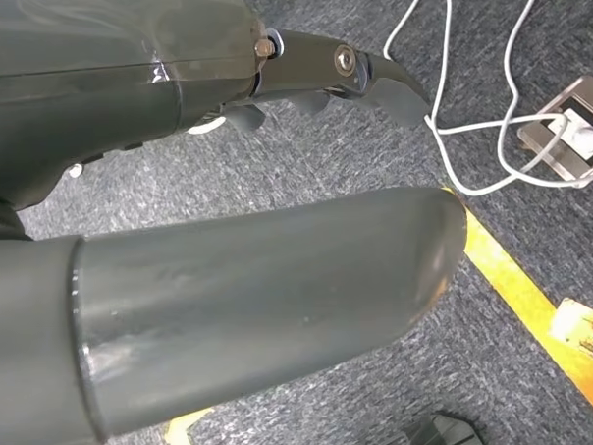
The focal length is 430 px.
**Question:** I'd like the distance from the camera to the surface at column 579, row 109.
**Answer:** About 58.6 centimeters.

**Question:** What distance is the surface at column 312, row 386 from the camera at?
**Answer:** About 73.0 centimeters.

**Question:** Can you tell if the surface at column 447, row 352 is more than 100 centimeters away from the camera?
**Answer:** No.

**Question:** Tell me the distance between the camera and the surface at column 536, row 248.
**Answer:** About 59.1 centimeters.

